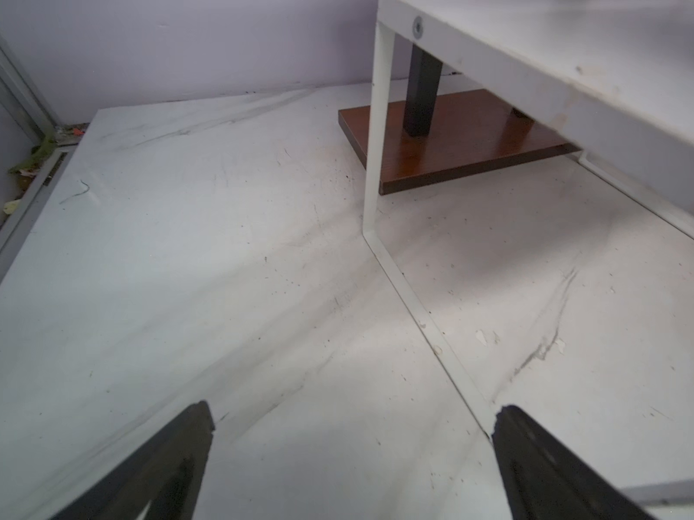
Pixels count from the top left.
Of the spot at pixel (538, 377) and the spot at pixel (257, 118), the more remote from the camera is the spot at pixel (257, 118).
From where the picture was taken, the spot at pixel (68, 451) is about 17.1cm away.
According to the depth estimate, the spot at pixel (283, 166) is 33.3cm from the camera.
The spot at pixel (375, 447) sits 16.8cm from the camera.
